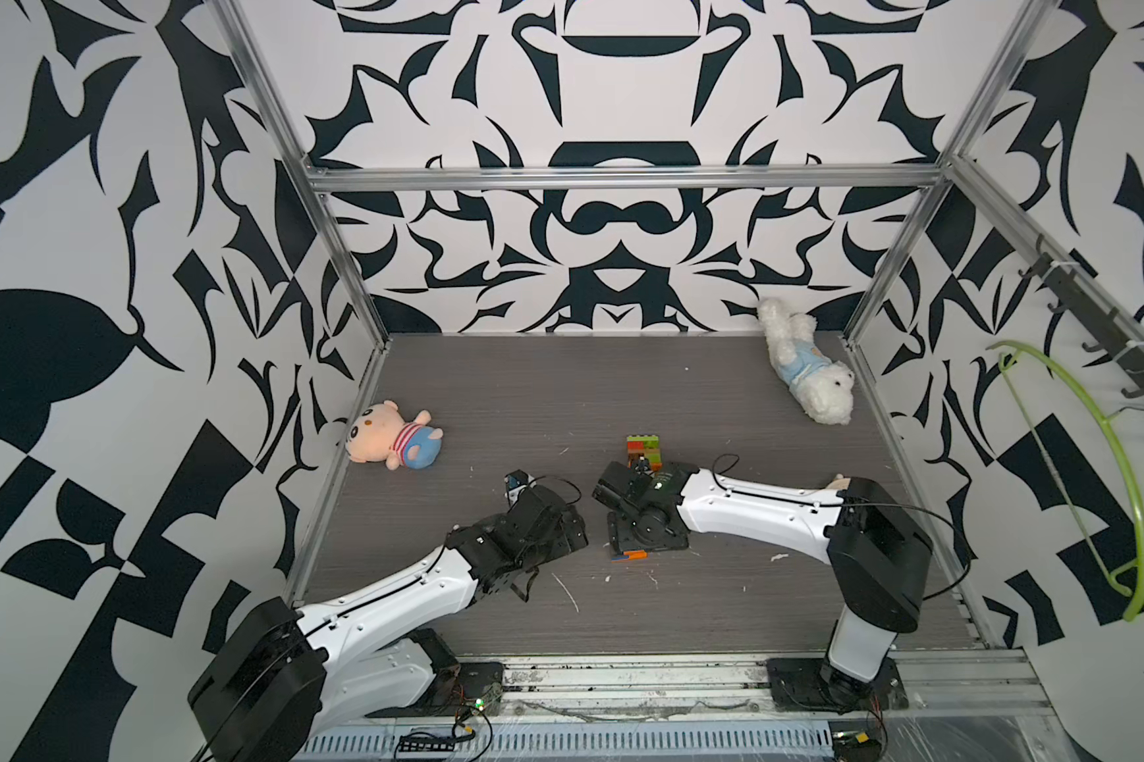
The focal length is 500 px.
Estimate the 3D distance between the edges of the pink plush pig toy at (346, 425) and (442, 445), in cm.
18.5
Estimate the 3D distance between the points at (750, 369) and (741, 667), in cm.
63.5
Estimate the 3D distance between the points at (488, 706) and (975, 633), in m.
0.80
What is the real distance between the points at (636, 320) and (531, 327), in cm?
26.5
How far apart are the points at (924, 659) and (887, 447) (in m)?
0.42
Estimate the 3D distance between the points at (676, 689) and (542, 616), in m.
0.24
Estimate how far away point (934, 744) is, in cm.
71.2
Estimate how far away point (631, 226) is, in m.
1.05
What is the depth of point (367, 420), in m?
0.95
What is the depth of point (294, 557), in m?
0.93
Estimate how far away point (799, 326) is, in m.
1.18
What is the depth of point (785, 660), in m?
0.78
